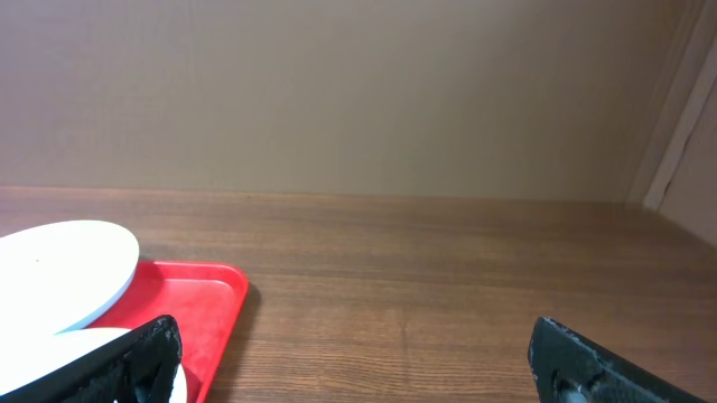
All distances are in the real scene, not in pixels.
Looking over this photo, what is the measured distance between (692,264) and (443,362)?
405 millimetres

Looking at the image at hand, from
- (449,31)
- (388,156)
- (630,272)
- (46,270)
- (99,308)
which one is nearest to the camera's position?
(99,308)

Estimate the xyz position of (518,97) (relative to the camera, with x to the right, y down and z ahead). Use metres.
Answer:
(0.257, -0.162, 0.572)

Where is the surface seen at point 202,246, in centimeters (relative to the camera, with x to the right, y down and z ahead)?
(-19.7, 6.0, 46.6)

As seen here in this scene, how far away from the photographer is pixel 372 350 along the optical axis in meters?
0.326

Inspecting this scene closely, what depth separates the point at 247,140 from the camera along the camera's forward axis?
0.593 metres

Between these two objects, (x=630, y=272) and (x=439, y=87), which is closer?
(x=630, y=272)

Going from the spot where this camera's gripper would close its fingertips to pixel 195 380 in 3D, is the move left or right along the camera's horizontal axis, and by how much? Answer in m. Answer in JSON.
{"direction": "left", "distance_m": 0.127}

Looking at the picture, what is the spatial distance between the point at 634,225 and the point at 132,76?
81.5 centimetres

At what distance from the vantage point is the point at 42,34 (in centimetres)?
51.9

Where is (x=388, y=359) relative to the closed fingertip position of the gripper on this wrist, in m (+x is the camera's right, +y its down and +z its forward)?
(0.029, 0.105, 0.223)

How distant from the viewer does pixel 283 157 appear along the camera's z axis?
23.86 inches

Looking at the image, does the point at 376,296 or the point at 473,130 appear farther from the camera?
the point at 473,130

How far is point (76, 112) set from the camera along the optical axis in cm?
56.6

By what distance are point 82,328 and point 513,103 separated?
0.613 m

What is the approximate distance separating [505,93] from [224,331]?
516 millimetres

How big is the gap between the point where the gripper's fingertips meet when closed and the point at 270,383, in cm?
23.7

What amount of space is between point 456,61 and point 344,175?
0.823 ft

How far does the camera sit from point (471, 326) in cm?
35.8

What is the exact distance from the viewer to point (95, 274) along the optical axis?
15.02 inches

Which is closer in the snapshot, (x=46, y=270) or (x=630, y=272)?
(x=46, y=270)

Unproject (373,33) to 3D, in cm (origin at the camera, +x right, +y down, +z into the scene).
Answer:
(2.7, -24.4, 52.8)

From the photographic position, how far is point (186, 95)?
0.560 m

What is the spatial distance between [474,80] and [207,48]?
40.4 cm

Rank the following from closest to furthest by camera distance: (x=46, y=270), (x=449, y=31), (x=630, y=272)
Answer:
(x=46, y=270) < (x=630, y=272) < (x=449, y=31)

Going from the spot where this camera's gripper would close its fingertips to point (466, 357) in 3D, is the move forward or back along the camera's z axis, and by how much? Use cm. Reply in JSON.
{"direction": "forward", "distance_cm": 22.9}

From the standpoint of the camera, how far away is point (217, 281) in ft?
1.299
